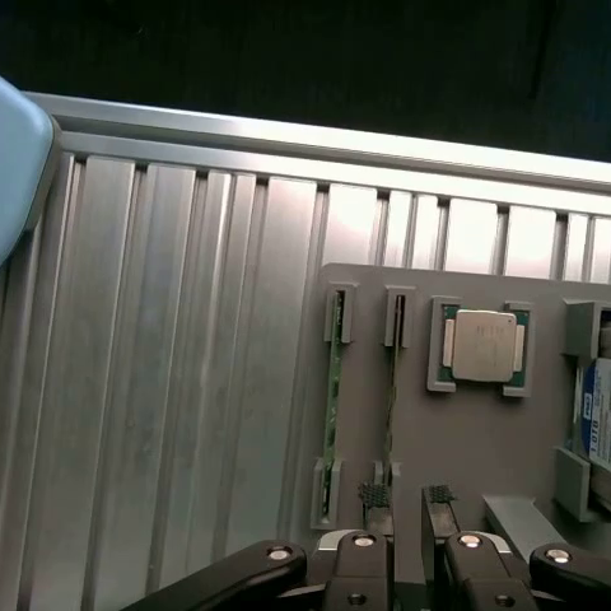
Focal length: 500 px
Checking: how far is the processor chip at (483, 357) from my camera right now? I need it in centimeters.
30.7 cm
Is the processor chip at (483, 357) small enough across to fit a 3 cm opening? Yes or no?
no
